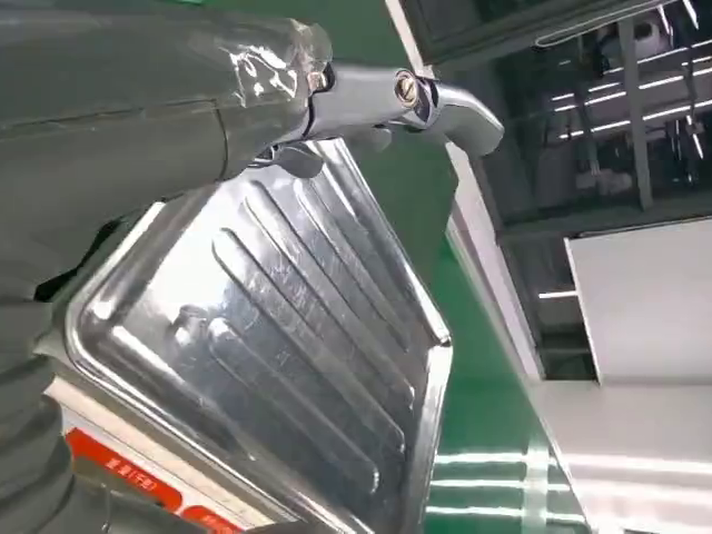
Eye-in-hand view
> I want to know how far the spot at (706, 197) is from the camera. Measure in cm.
256.9
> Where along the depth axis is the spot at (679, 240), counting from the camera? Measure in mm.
2710
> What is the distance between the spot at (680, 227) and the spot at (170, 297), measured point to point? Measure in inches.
123.8
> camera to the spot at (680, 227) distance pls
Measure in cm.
266.4
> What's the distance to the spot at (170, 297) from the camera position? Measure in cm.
23.1
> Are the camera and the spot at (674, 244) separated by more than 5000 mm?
no
